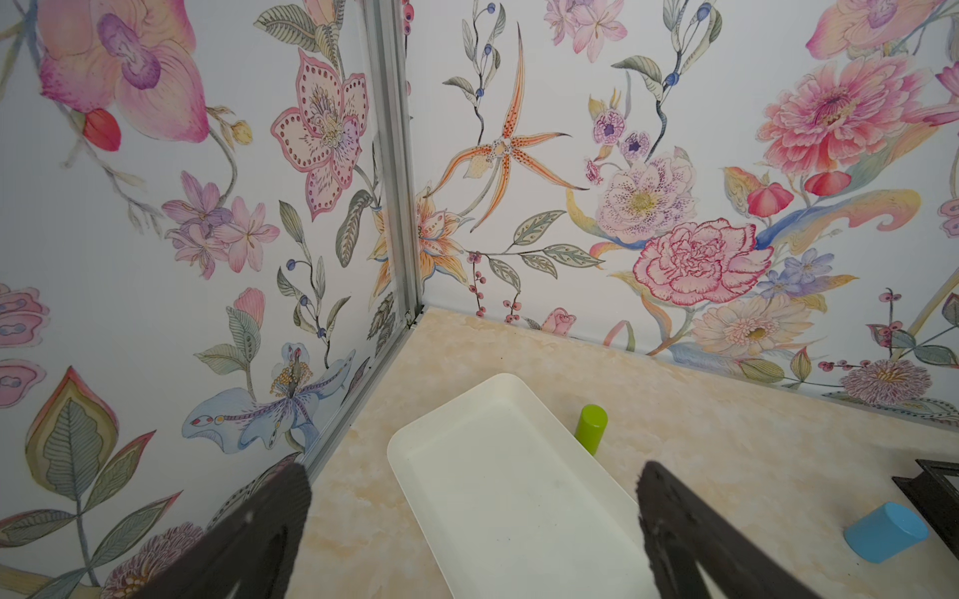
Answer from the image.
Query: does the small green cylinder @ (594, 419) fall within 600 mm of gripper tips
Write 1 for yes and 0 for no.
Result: 1
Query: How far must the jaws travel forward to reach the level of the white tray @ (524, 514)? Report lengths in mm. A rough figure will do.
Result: 155
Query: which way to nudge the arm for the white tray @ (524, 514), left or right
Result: right
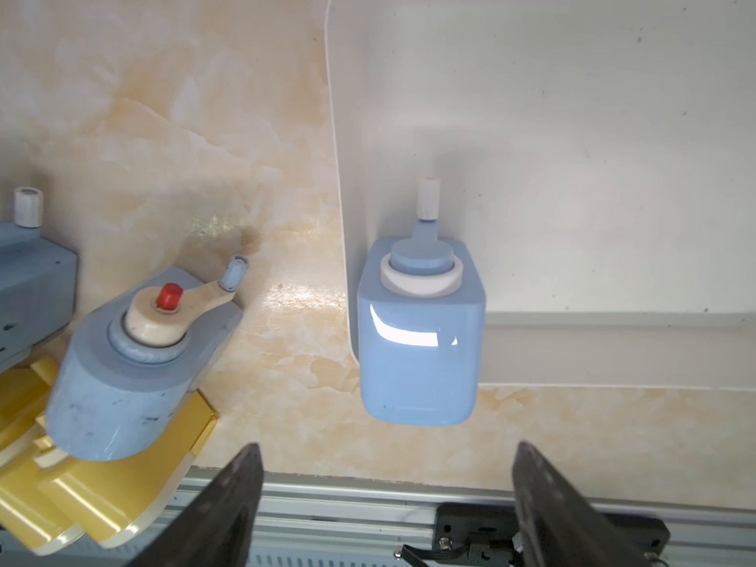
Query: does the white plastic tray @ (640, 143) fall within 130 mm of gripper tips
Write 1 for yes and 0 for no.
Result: 0
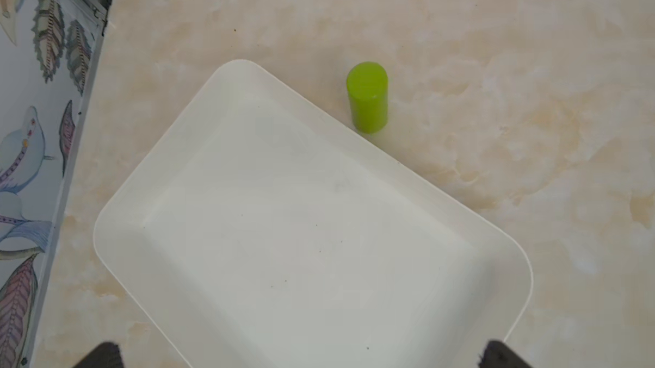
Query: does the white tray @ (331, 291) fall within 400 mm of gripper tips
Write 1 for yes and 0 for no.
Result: 1
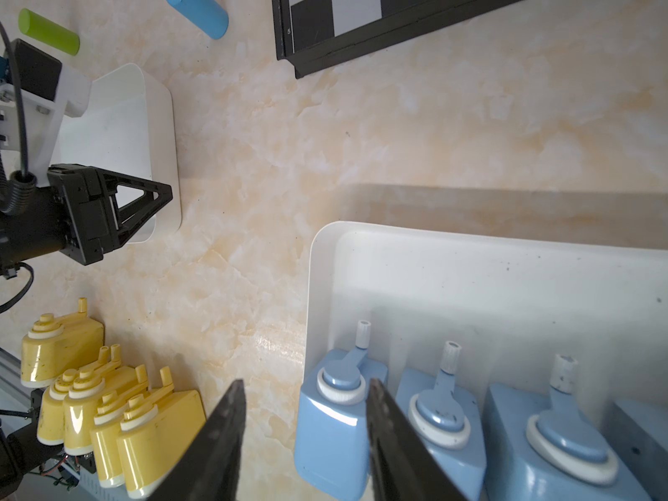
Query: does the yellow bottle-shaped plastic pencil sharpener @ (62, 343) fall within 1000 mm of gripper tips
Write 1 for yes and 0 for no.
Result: 1
